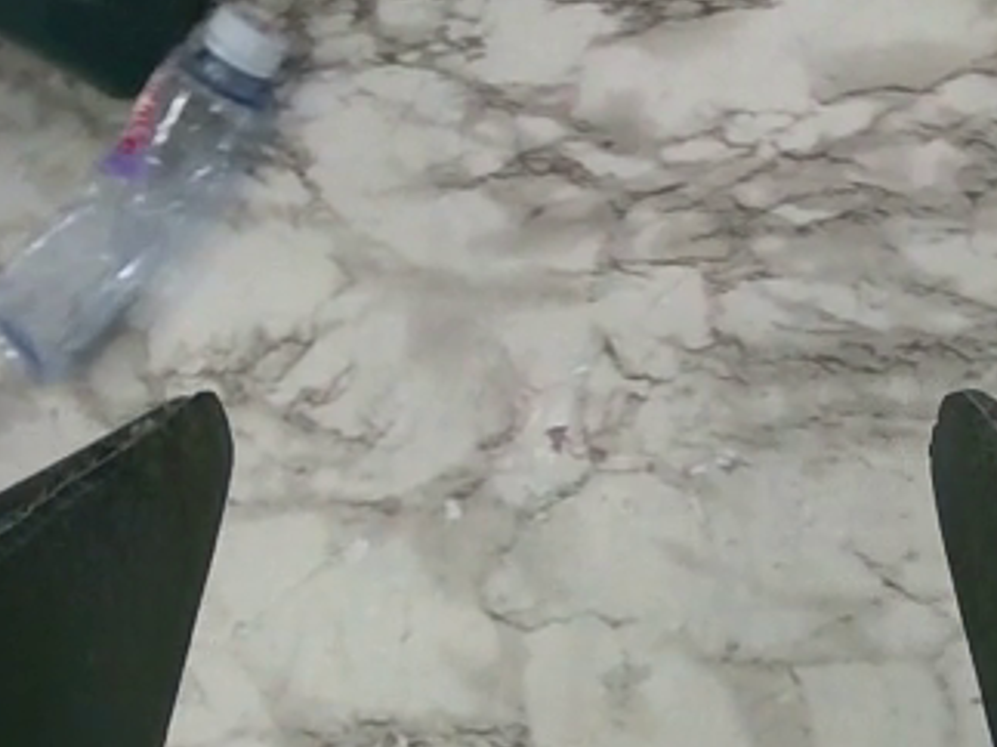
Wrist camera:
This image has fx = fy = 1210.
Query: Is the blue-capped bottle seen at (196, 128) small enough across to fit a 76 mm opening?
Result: Yes
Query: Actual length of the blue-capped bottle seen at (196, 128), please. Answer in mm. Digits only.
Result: 174
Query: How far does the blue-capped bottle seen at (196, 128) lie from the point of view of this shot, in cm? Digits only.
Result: 50.8
